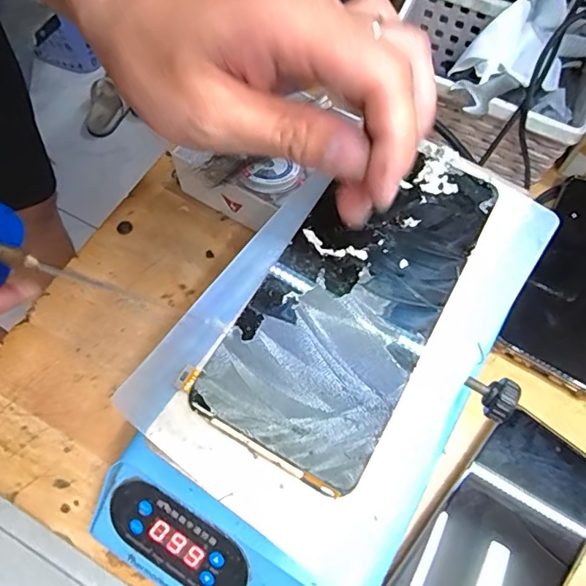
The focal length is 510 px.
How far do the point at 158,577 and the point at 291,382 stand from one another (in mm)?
132

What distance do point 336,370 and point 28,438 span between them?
22.5cm

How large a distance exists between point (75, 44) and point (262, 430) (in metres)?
1.395

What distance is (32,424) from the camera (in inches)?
12.61

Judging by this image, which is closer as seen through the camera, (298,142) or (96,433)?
(298,142)

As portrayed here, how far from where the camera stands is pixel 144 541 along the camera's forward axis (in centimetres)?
24.6

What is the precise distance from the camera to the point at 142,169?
51.40 inches

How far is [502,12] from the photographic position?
35.9 centimetres

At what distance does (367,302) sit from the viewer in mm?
213

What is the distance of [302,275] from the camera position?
0.218 metres

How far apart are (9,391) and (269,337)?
0.219 meters

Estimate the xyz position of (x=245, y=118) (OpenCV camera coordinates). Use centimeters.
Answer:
(-1.8, -6.6, 19.0)

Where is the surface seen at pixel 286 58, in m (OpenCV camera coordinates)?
(-0.002, -0.081, 0.175)

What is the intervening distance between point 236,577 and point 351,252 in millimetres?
158

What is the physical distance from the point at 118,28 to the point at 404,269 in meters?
0.150

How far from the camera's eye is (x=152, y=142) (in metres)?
1.278

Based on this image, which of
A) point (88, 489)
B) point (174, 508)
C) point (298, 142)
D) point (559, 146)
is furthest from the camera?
point (559, 146)

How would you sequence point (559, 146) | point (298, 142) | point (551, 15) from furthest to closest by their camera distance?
point (551, 15), point (559, 146), point (298, 142)

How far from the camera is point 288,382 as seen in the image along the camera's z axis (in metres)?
0.197

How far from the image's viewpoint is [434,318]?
0.211m

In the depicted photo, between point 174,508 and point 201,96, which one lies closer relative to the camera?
point 201,96

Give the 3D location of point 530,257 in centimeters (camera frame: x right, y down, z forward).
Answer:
(10.6, -1.6, 22.6)
